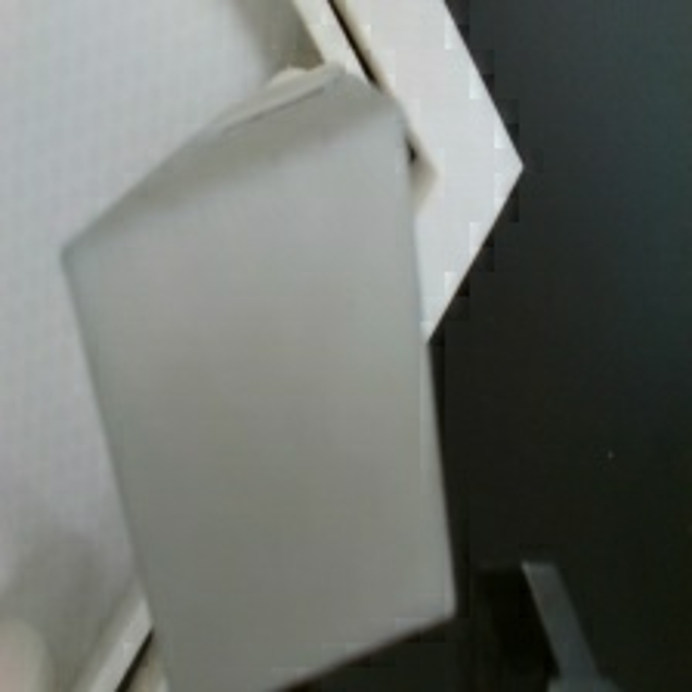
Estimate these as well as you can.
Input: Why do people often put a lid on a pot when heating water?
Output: A lid keeps the heat in, so the water boils sooner.
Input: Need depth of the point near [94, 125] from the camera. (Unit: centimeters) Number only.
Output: 16.0
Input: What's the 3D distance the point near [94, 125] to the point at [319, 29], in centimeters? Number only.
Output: 7.8
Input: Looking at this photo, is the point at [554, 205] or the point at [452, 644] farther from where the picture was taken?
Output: point at [452, 644]
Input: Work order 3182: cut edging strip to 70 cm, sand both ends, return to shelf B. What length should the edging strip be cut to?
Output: The edging strip should be cut to 70 cm.
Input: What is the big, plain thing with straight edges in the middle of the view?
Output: A grey block-like object
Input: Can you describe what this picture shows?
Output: A blurry close-up shows a plain grey block-like object in front of a pale surface with light-coloured edging, with a dark area on the right.
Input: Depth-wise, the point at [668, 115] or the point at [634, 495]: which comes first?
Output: point at [668, 115]
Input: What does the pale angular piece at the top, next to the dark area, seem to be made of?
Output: It might be plastic or painted wood, but the picture is too blurry to be sure.
